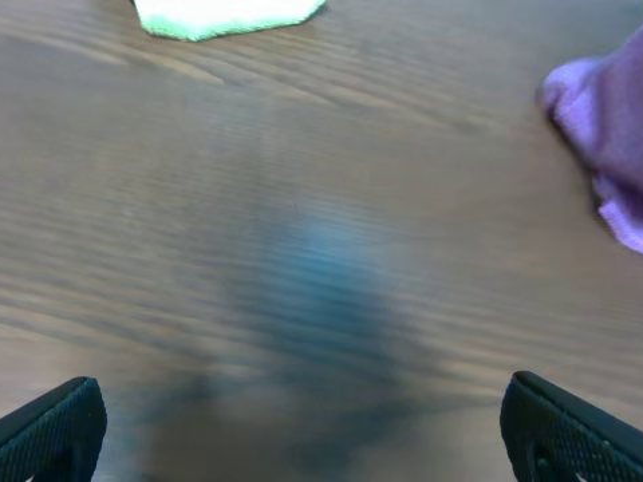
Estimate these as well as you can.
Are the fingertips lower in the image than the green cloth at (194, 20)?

yes

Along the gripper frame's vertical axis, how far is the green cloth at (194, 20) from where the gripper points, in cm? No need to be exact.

up by 8 cm

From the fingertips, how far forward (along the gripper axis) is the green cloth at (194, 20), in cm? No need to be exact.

around 26 cm

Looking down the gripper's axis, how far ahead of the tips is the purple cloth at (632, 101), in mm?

around 195 mm

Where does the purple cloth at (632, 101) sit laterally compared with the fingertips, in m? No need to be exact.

right by 0.20 m

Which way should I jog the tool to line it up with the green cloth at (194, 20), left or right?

left

